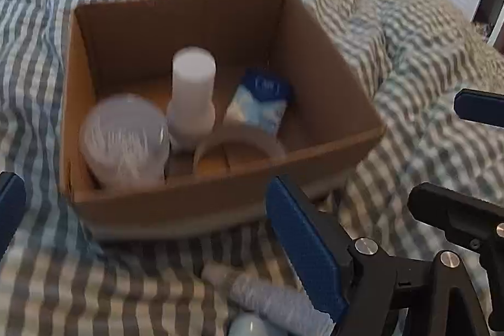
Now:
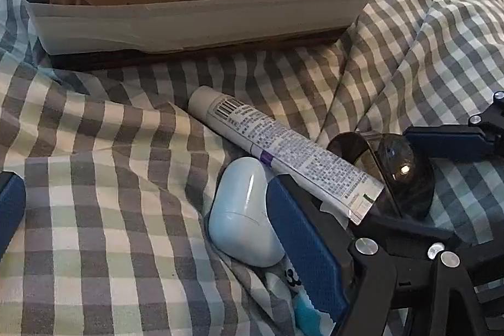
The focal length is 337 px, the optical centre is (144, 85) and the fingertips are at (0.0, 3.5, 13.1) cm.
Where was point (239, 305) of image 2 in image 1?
out of view
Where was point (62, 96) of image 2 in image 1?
[113, 280]
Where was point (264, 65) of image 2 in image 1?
[265, 227]
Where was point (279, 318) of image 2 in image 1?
out of view
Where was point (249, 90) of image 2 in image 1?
[252, 251]
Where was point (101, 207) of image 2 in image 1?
out of view
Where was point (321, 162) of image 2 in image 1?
[301, 312]
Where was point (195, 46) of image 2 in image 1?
[209, 231]
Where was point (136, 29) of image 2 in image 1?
[166, 230]
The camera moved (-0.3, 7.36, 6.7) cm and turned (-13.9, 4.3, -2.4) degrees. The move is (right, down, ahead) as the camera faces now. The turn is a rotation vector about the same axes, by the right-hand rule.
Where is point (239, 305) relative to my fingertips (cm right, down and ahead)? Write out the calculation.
Match in image 1: out of view, so can't triangulate
Estimated depth ≈ 11.3 cm
Right of the camera ≈ 3.9 cm
Down from the camera ≈ 9.0 cm
Offset = (right, down, depth) - fingertips = (3.9, 9.0, 11.3) - (0.0, 3.5, 13.1) = (3.9, 5.5, -1.8) cm
Would the fingertips close on that exact spot? no
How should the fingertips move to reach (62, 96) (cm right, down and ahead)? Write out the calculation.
Match in image 1: (113, 280)
Lens distortion: too large to triangulate
Estimated depth ≈ 15.3 cm
Right of the camera = (x - centre x) · depth / focal length = (62 - 144) · 15.3 / 337 = -3.7 cm
Down from the camera = (y - centre y) · depth / focal length = (96 - 85) · 15.3 / 337 = 0.5 cm
Offset = (right, down, depth) - fingertips = (-3.7, 0.5, 15.3) - (0.0, 3.5, 13.1) = (-3.7, -3.0, 2.2) cm
Would the fingertips close on that exact spot? no
